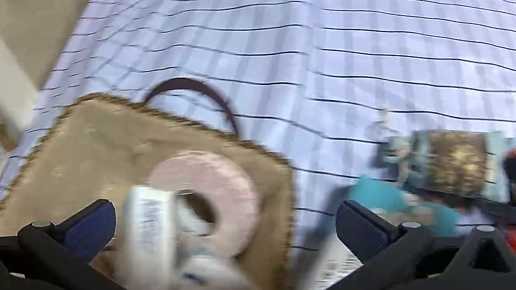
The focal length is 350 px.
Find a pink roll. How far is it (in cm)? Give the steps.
Location: (215, 177)
Edge pixels: (177, 154), (249, 242)
Size in the image = √((249 - 177)² + (242 - 154)²) = 114 px
Real size ≈ 8.3 cm
Distance from the camera = focal length × real size / size in the image = 350 × 8.3 / 114 = 25.5 cm
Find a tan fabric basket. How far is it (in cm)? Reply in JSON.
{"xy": [105, 145], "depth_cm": 27.5}
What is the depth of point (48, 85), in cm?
50.8
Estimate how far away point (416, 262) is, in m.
0.07
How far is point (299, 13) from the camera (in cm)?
37.4
